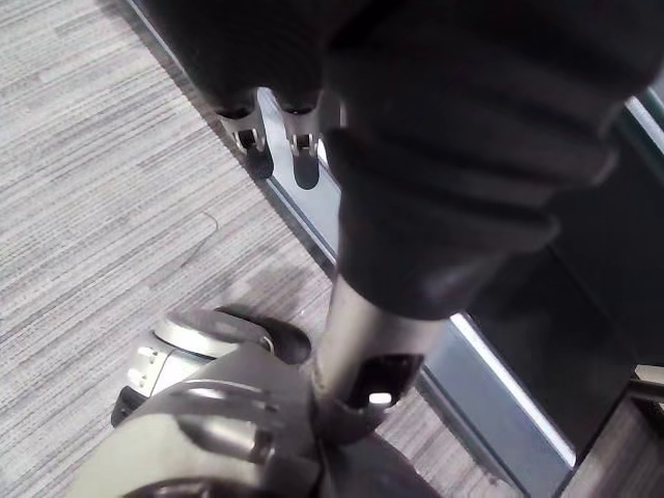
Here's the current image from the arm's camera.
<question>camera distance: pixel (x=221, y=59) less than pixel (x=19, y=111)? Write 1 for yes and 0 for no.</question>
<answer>1</answer>
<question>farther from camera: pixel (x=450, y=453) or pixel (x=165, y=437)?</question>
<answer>pixel (x=450, y=453)</answer>
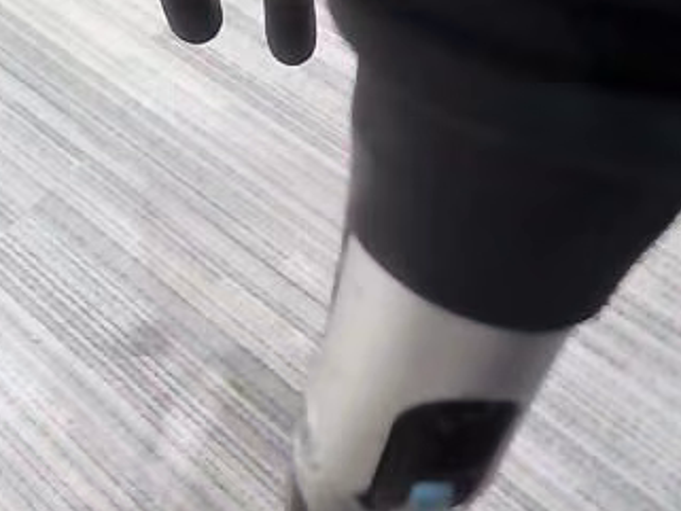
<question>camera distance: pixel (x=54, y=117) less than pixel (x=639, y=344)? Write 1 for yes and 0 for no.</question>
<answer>0</answer>
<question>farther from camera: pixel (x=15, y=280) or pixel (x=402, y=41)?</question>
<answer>pixel (x=15, y=280)</answer>
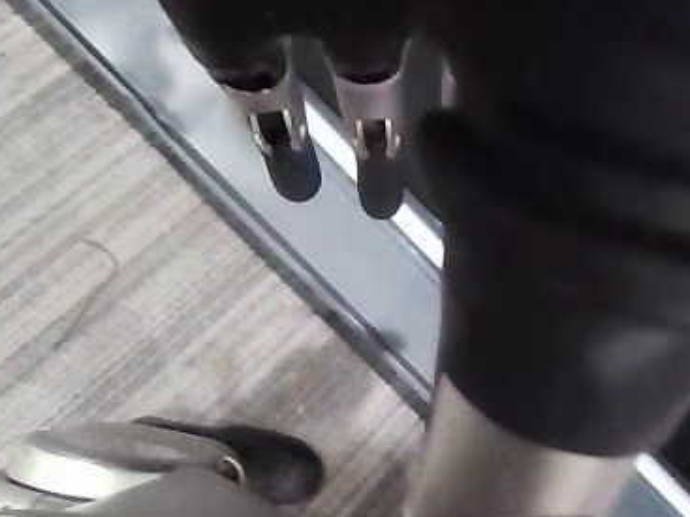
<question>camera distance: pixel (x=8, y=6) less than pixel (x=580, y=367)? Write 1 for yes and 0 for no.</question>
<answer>0</answer>
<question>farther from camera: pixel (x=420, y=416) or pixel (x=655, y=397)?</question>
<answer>pixel (x=420, y=416)</answer>
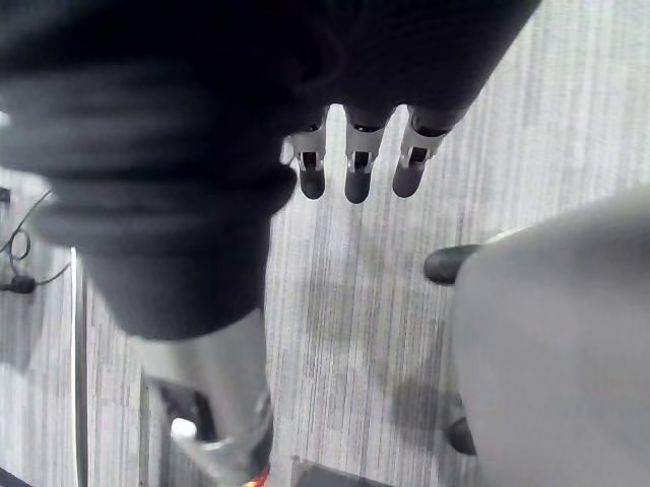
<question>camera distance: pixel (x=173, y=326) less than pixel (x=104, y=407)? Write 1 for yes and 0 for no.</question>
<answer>1</answer>
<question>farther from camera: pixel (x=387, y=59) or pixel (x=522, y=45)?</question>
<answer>pixel (x=522, y=45)</answer>
